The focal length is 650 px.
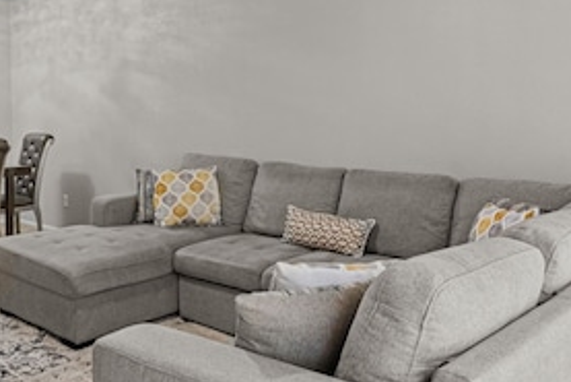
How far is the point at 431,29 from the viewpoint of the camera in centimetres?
378

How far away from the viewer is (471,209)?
3436mm

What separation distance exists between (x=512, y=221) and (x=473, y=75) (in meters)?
0.99

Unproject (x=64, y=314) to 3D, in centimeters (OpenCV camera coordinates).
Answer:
(-115, 64, 334)

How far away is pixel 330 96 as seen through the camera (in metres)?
4.21

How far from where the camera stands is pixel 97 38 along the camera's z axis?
5580mm

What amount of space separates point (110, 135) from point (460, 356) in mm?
4659

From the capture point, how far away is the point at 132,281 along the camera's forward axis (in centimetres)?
354

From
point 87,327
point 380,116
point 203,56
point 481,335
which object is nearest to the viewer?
point 481,335

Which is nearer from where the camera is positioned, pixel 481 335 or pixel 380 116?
pixel 481 335

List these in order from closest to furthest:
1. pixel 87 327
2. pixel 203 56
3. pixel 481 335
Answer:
1. pixel 481 335
2. pixel 87 327
3. pixel 203 56

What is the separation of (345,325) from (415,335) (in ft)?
0.77

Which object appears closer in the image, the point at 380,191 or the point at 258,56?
the point at 380,191

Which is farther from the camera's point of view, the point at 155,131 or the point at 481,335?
the point at 155,131

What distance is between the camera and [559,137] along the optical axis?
11.4 ft

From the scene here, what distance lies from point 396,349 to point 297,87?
3.10 metres

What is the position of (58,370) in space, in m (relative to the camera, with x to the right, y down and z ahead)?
(-1.08, 0.85, 3.05)

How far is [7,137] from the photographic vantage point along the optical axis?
21.8 feet

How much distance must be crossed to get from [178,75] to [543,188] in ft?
9.23

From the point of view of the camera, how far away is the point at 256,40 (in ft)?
14.8

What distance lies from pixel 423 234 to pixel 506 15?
1216 mm

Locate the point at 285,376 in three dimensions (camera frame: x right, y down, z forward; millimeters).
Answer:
(-8, 395, 1458)

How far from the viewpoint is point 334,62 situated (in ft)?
13.7
